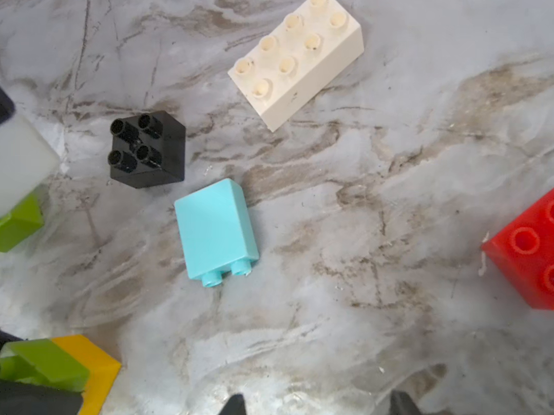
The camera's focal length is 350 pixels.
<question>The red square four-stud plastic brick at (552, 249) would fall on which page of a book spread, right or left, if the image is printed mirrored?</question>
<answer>Left.</answer>
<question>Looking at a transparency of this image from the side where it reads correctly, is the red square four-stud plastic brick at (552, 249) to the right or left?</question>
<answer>Right.</answer>
